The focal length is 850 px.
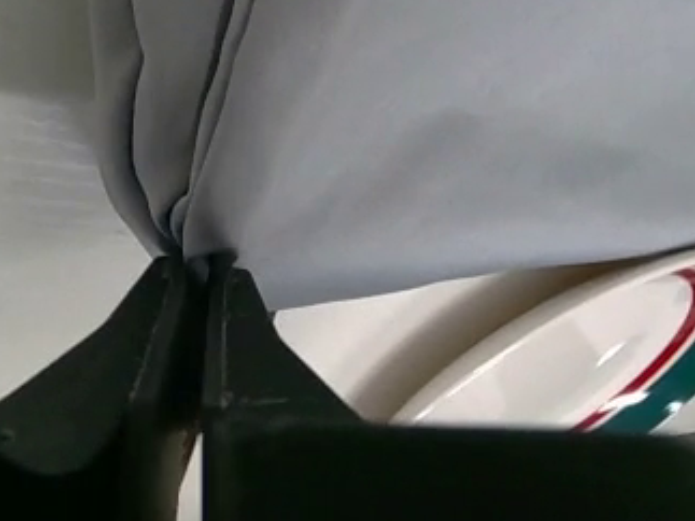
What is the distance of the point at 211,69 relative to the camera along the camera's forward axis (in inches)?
5.82

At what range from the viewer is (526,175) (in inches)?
9.03

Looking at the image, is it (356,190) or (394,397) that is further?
(394,397)

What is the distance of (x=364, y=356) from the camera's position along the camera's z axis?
28.6 cm

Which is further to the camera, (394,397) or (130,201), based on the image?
(394,397)

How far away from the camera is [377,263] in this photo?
0.707 ft

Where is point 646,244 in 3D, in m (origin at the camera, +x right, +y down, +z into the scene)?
(0.096, -0.006, 0.289)

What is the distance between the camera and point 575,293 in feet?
0.97

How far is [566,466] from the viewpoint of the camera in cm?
3.5

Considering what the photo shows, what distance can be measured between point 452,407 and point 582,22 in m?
0.18

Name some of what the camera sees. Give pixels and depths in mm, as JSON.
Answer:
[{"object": "plate", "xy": [618, 351], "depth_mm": 380}]

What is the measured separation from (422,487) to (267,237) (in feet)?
0.49

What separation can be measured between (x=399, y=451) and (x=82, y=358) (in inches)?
2.72

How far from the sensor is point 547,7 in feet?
0.62

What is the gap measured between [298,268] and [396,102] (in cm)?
4.5

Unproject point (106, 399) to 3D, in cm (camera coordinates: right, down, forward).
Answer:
(-2.4, 1.4, 8.5)

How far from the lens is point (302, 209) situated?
185 mm

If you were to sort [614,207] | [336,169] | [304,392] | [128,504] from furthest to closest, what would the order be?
[614,207]
[336,169]
[304,392]
[128,504]
